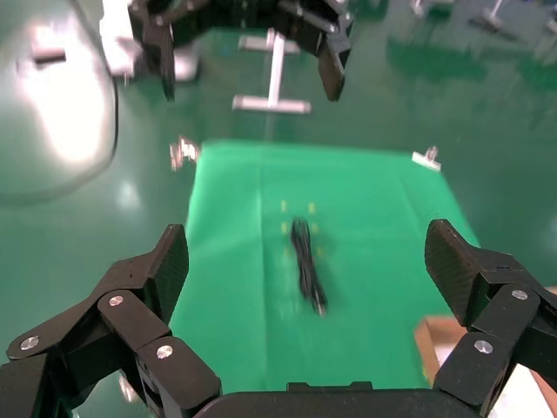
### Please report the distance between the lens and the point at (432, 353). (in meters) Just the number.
0.559

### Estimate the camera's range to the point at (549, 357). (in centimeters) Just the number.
9.4

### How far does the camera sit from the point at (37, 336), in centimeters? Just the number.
8.9

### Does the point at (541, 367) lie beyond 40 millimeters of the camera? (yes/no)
yes

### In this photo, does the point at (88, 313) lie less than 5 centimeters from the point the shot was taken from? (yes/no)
no

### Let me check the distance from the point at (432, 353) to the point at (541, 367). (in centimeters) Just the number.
52.0

